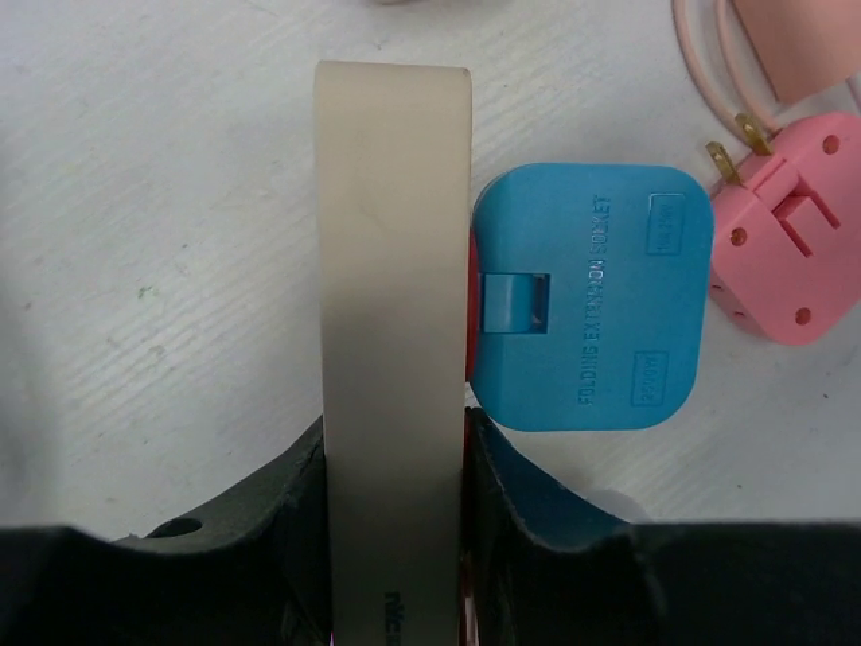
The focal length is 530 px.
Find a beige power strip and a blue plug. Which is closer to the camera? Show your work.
Beige power strip: at (392, 242), depth ~ 9.4 cm
Blue plug: at (585, 298), depth ~ 12.4 cm
Compare the depths: 9.4 < 12.4
Closer to the camera: beige power strip
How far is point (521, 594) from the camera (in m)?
0.064
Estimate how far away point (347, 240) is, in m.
0.094
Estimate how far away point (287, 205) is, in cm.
15.9
